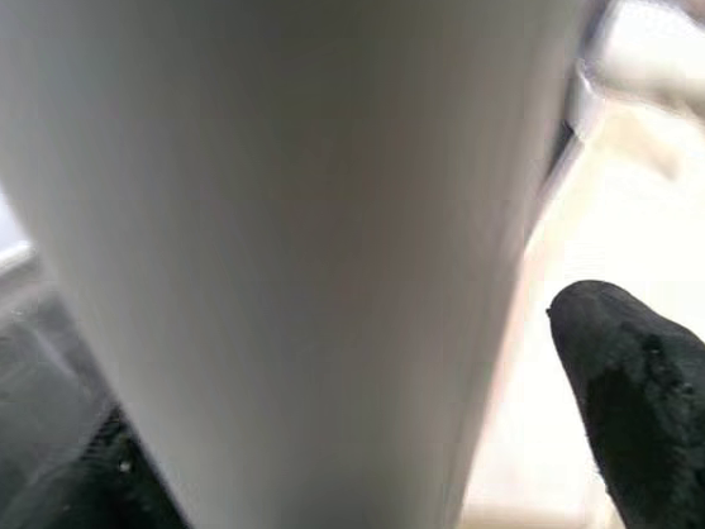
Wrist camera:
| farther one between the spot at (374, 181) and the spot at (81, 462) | the spot at (81, 462) |
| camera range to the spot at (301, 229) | 4.4 cm |
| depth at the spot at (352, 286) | 4.6 cm |
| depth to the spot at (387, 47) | 3.7 cm |
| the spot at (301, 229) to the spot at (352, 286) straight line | 0.7 cm |
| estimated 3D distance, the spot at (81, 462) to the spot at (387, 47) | 5.9 cm |
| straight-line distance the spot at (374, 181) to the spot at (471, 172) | 0.8 cm |
